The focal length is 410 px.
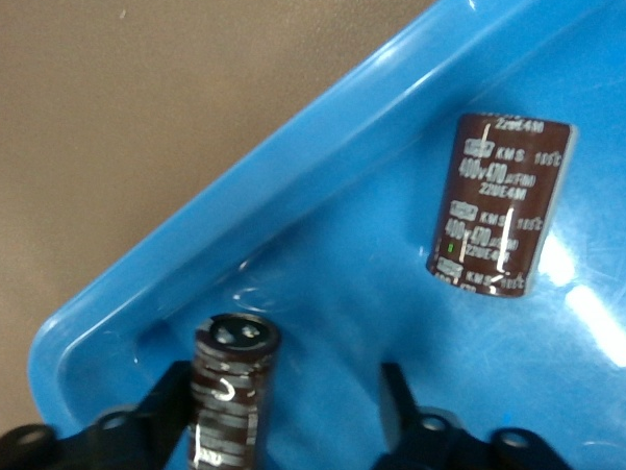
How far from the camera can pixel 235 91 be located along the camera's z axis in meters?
0.136

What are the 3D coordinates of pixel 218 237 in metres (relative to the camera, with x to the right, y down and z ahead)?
(-0.027, 0.001, 0.115)

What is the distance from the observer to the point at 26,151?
15.6cm

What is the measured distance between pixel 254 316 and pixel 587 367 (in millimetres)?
115

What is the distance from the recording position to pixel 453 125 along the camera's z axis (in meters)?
0.123

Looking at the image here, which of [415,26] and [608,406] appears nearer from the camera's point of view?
[415,26]

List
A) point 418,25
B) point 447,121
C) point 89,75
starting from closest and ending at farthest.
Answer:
point 418,25 < point 447,121 < point 89,75

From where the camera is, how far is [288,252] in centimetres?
14.3

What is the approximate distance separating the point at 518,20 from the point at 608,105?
46 millimetres

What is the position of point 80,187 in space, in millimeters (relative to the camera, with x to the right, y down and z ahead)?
(-90, -19, 156)

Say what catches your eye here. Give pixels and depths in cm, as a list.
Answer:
- upright capacitor (232, 402): 13.0 cm

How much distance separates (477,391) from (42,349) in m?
0.154

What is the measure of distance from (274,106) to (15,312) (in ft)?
0.487

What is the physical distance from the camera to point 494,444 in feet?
0.330

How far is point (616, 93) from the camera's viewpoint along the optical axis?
0.373ft

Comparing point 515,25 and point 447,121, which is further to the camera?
point 447,121

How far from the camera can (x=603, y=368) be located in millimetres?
134

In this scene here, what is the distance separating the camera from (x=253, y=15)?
0.129 metres
